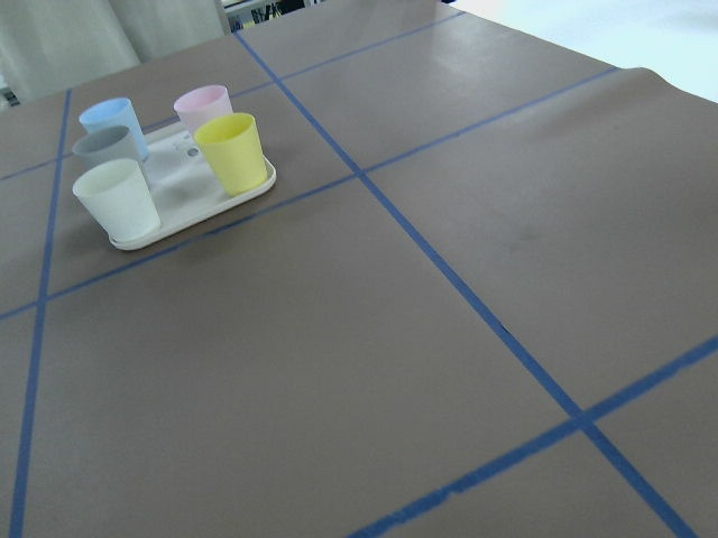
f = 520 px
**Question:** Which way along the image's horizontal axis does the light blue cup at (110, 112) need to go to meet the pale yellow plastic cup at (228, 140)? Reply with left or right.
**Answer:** Right.

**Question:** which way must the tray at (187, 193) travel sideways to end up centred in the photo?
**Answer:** Right.

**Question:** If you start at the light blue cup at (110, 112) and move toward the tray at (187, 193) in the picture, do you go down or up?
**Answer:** Down.

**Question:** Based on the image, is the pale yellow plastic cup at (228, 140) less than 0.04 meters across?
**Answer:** No.

